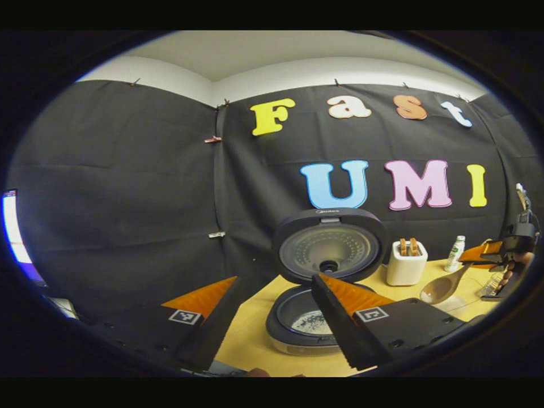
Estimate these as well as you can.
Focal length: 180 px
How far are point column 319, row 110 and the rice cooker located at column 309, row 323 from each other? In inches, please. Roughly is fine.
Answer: 41 inches
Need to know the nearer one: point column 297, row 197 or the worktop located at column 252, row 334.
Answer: the worktop located at column 252, row 334
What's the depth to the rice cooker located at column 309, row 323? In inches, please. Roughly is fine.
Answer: 13 inches
